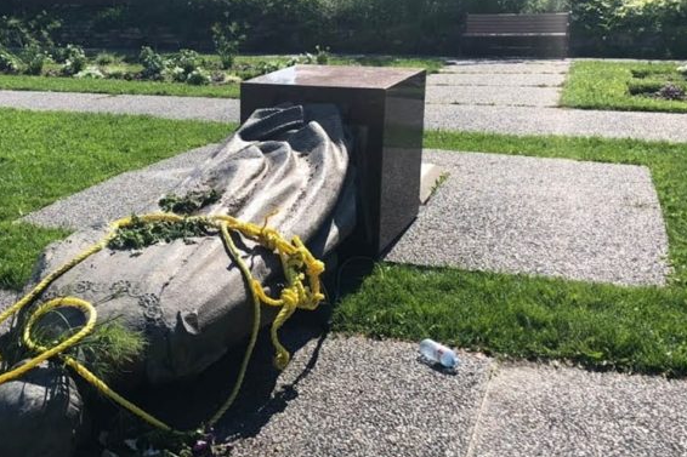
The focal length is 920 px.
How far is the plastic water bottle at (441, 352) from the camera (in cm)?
448.8
